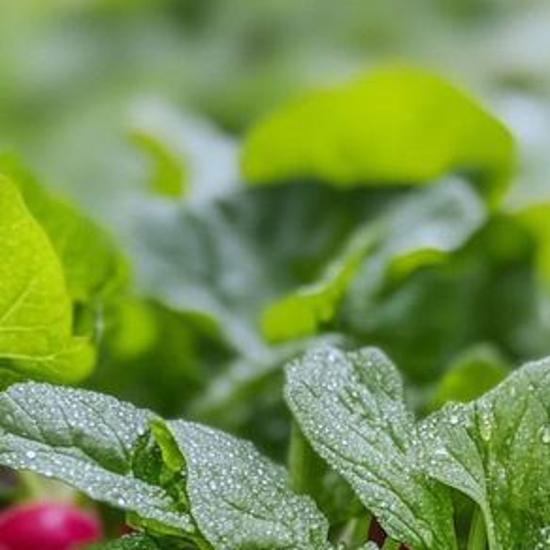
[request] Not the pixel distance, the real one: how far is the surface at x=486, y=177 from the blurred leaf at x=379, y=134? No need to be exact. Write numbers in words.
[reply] One inch.
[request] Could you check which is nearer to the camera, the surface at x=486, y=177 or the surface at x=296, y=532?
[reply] The surface at x=296, y=532.
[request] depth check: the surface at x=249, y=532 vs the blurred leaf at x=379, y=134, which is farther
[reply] The blurred leaf at x=379, y=134.
